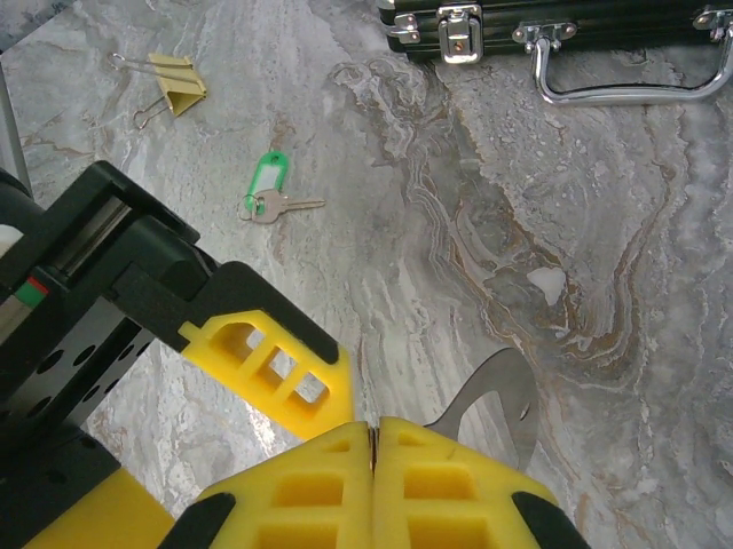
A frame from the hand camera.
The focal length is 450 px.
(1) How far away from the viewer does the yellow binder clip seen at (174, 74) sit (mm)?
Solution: Approximately 366 millimetres
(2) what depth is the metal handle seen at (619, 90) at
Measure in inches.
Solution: Approximately 10.2 inches
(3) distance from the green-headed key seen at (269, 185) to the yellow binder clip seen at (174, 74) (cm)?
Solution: Approximately 14.6 centimetres
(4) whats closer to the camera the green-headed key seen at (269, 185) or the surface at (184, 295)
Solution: The surface at (184, 295)
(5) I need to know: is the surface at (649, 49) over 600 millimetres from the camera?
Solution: No
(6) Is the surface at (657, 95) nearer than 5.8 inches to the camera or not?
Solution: No
